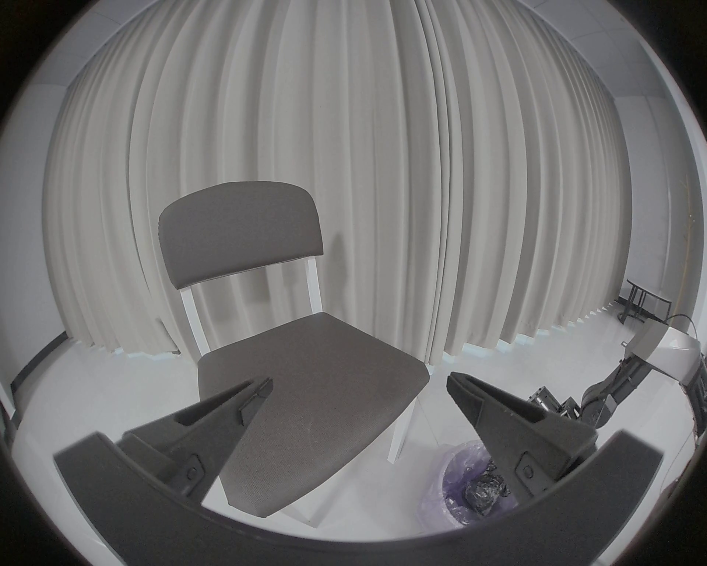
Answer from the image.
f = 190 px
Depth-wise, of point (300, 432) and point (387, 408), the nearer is point (300, 432).
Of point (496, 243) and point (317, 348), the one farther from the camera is point (496, 243).
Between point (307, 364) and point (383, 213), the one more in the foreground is point (307, 364).
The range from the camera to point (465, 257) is 77 centimetres.
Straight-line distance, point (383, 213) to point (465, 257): 41 centimetres.
